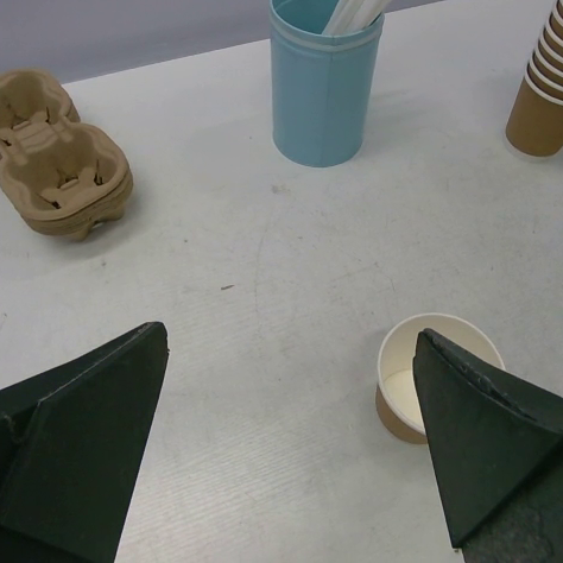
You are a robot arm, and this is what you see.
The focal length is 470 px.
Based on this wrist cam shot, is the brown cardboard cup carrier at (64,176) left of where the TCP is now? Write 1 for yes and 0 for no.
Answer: 1
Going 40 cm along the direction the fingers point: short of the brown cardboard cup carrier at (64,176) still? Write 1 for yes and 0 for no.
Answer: 0
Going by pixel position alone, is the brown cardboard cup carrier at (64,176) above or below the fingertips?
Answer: above
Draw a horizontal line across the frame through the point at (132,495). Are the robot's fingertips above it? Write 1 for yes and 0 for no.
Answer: 1
